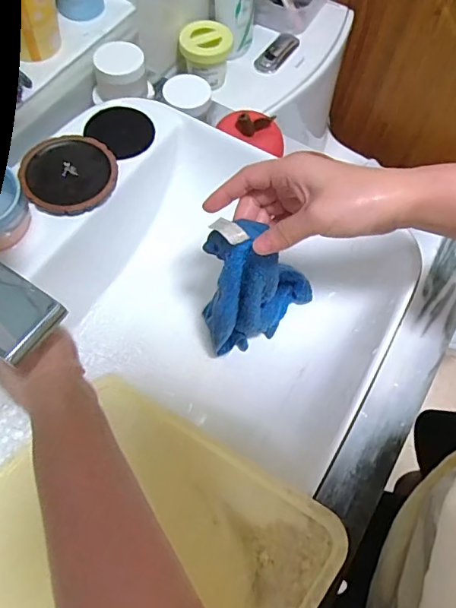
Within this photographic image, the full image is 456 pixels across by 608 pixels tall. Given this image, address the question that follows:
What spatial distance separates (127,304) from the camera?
54.2 cm

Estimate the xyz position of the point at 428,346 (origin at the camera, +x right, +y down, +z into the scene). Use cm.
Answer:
(20.5, 4.3, 49.9)

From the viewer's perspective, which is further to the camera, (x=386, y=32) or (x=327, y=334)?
(x=386, y=32)

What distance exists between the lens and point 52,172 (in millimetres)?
476

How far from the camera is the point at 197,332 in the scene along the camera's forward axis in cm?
53.4

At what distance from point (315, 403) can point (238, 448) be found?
0.08 meters

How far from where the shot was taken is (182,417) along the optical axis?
460 millimetres

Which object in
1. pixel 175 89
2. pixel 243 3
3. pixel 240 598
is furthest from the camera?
pixel 243 3

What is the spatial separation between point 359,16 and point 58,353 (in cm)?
103.6

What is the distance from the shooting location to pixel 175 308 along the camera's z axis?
0.54m

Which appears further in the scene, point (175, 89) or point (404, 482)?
point (404, 482)

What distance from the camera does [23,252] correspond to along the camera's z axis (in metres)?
0.46

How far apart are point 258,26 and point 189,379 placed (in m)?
0.71

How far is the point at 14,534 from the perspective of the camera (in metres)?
0.41

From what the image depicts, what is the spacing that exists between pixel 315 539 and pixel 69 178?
38.0 centimetres

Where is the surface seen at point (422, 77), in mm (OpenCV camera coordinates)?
(426, -498, 1067)

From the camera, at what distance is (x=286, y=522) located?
34.4 centimetres

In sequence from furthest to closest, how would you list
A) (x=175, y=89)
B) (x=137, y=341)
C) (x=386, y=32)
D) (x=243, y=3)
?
(x=386, y=32) → (x=243, y=3) → (x=175, y=89) → (x=137, y=341)

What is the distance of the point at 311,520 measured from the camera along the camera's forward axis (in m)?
0.34

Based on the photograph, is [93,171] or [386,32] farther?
[386,32]

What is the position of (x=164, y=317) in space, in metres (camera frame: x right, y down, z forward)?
(-0.071, 0.015, 0.541)

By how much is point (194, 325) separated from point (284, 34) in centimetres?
64.0

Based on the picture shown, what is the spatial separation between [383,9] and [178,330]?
86.3 cm
